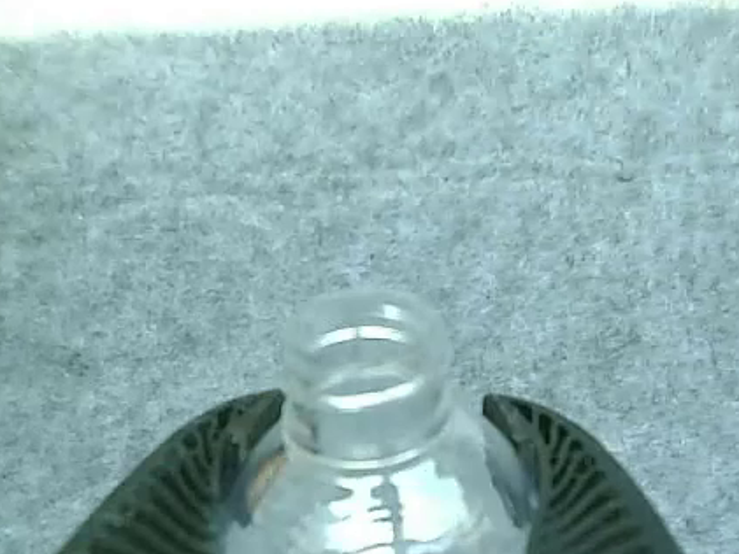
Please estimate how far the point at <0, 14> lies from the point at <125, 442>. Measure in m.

0.116 m.

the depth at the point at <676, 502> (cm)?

23.8 cm.

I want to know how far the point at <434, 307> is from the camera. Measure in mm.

224 mm.

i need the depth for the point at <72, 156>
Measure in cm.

21.2 cm.

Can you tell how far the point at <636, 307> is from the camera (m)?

0.230 m.

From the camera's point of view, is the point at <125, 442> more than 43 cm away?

No.

